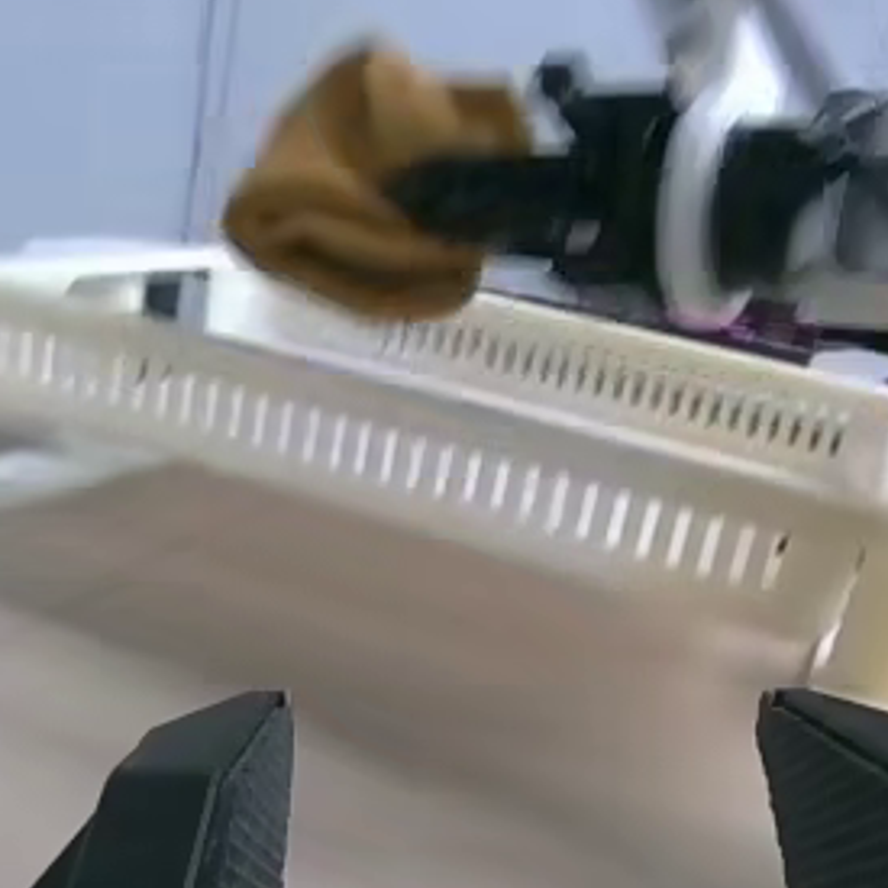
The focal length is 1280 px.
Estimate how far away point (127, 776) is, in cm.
7.9
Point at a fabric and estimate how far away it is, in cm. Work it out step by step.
Position in the image: (314, 221)
Edges: (332, 297), (419, 67)
Apparent size = √((419 - 332)² + (297 - 67)²) = 246 px
Actual size ≈ 7.6 cm
Depth = focal length · actual size / apparent size = 1280 · 7.6 / 246 = 39.5 cm
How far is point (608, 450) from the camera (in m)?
0.35
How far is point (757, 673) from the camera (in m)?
0.48
